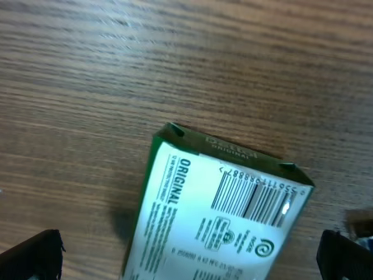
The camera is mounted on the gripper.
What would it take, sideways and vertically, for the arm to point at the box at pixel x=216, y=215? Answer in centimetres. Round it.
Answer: Right: 1 cm and up: 1 cm
